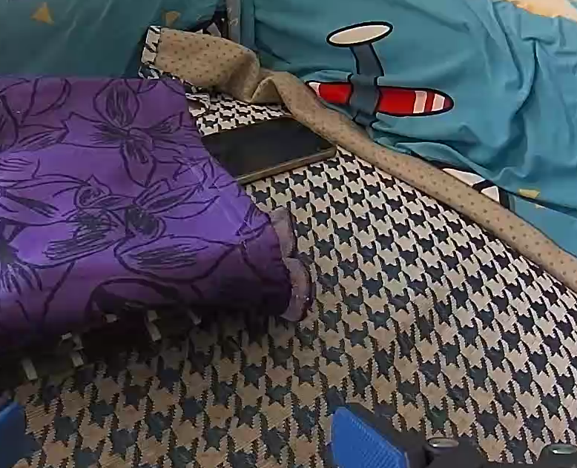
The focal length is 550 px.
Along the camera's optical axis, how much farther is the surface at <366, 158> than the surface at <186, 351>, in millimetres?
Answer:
Around 193 millimeters deeper.
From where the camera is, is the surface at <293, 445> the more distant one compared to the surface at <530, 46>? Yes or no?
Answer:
No
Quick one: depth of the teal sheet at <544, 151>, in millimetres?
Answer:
Its depth is about 436 millimeters.
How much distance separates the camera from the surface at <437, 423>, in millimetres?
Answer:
The depth is 303 millimeters.
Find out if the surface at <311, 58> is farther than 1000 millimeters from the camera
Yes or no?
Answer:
No
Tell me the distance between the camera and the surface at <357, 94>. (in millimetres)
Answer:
The camera is 556 millimeters from the surface at <357, 94>.
